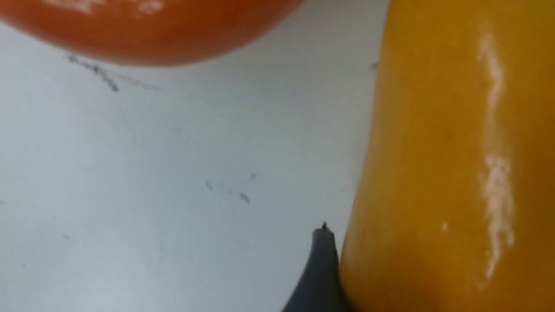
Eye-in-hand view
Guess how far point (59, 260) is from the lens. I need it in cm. Point (59, 260) sits about 15.5 centimeters away.
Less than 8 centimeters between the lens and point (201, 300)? No.
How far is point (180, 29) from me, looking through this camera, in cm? I'd estimate 7.1 centimeters.
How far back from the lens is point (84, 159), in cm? 13.8 centimeters from the camera.
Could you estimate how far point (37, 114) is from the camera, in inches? 5.2 inches.
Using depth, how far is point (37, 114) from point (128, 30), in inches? My estimate is 3.2 inches.
